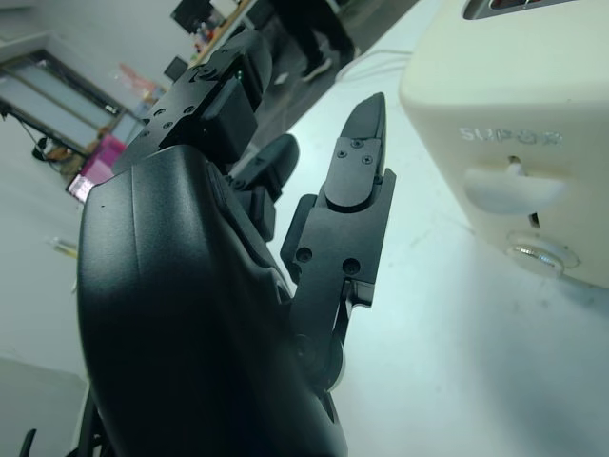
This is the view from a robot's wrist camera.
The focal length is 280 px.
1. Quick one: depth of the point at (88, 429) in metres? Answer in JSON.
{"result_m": 0.692}
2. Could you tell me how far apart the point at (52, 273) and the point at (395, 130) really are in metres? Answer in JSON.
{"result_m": 2.717}
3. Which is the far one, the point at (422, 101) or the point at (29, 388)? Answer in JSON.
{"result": "point at (29, 388)"}
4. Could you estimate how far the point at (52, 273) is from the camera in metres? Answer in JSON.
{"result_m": 2.126}
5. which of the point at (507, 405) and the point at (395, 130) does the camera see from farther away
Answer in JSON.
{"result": "point at (395, 130)"}
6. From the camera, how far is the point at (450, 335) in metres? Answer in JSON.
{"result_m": 0.192}
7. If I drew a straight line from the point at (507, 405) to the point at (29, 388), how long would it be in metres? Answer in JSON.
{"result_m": 2.341}
